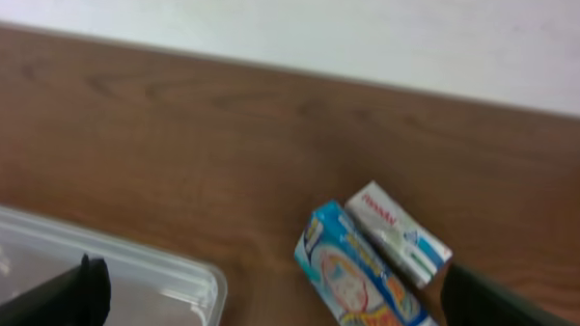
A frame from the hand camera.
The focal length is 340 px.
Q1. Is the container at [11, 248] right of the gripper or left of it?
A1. Left.

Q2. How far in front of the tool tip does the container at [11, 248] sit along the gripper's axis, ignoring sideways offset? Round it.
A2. About 22cm.

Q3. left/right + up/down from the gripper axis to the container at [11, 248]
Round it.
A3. Left 29cm / down 16cm.

